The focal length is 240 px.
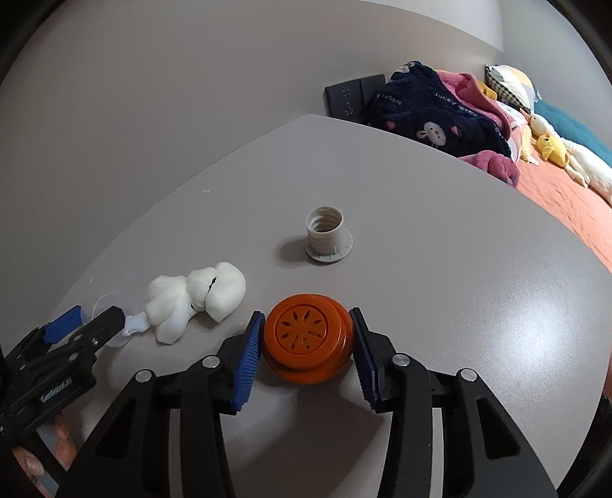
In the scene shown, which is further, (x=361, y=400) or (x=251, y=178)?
(x=251, y=178)

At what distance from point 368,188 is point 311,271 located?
0.10m

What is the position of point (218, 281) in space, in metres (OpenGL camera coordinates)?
(-0.054, -0.015, -0.136)

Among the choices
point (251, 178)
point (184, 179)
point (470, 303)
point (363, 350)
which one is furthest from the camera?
point (184, 179)

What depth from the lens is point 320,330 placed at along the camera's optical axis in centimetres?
9.4

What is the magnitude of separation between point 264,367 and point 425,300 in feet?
0.33

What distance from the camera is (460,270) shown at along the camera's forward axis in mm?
131

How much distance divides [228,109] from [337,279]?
0.886ft

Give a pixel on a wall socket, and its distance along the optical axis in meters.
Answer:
(352, 98), 0.363 meters

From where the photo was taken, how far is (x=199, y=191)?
25.4 centimetres

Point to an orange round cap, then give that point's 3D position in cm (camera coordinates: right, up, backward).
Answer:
[308,339], at (0.0, -3.4, -9.3)

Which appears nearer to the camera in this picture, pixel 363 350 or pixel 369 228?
pixel 363 350

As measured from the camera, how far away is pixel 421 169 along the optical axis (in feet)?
0.66

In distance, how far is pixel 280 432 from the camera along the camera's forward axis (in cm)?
9.7

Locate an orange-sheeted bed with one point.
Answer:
(566, 199)

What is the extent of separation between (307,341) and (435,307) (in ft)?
0.27

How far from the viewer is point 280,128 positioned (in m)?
0.32

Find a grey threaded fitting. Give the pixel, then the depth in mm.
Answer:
(329,238), 141 mm

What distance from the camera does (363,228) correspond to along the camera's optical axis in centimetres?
16.8

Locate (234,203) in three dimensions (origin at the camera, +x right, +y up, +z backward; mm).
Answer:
(-71, 53, -220)

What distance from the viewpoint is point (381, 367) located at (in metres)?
0.07
